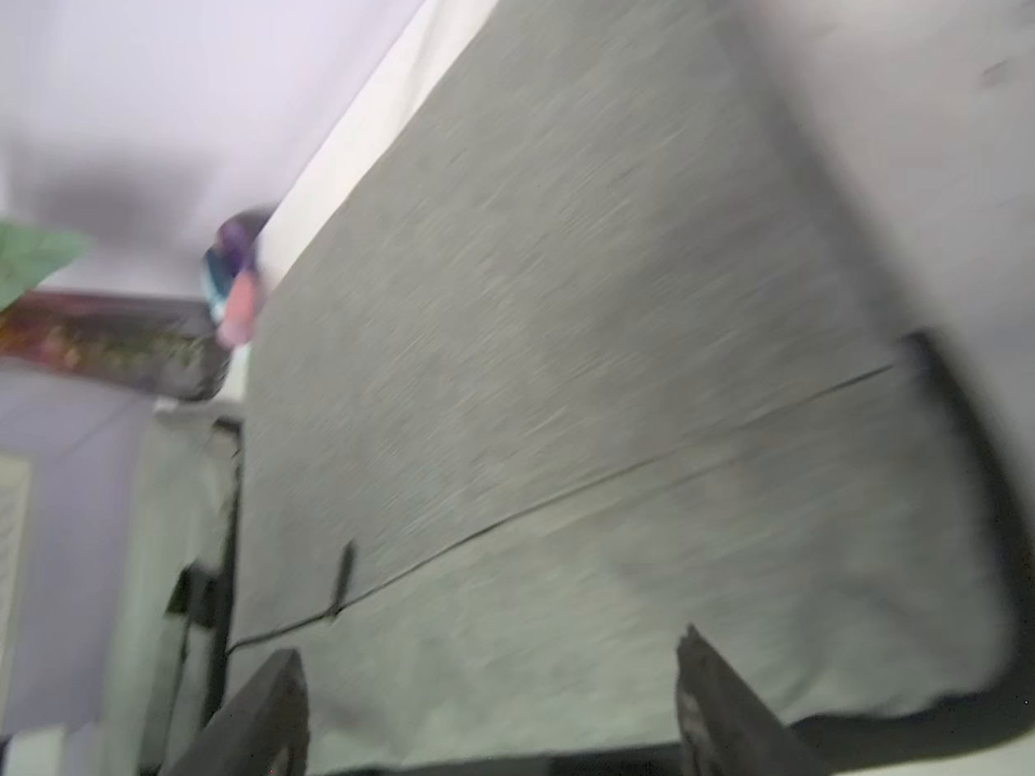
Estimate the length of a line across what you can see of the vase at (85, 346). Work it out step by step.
Real size ≈ 7.8 cm
Endpoints: (81, 378), (92, 293)
Size in pixels = √((92 − 81)² + (378 − 293)²) = 86 px
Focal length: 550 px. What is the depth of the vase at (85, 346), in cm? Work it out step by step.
Distance = focal length × real size ÷ size in pixels = 550 × 7.8 ÷ 86 = 49.9 cm
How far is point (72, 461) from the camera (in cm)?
74.2
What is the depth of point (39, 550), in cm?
68.9
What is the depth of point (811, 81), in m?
0.170
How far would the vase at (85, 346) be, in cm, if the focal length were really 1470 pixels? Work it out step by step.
Distance = focal length × real size ÷ size in pixels = 1470 × 7.8 ÷ 86 = 133.3 cm
